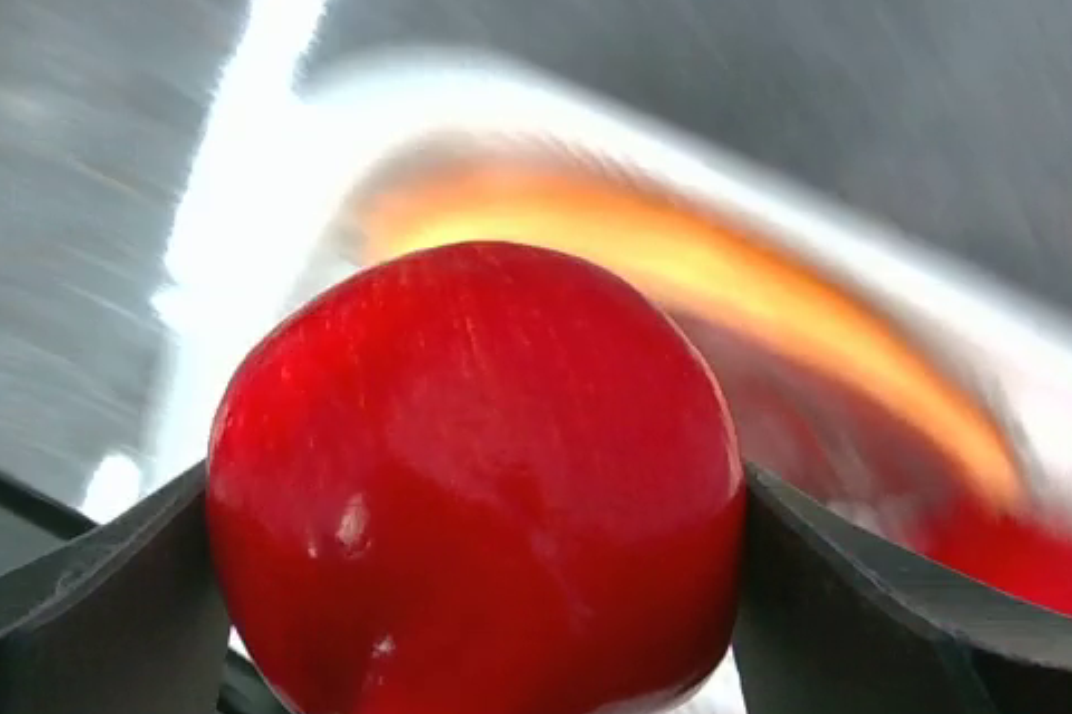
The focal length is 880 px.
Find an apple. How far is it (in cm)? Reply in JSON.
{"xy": [479, 476], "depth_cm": 10.6}
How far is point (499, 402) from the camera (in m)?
0.108
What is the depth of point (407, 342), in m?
0.112
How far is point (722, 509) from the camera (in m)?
0.118
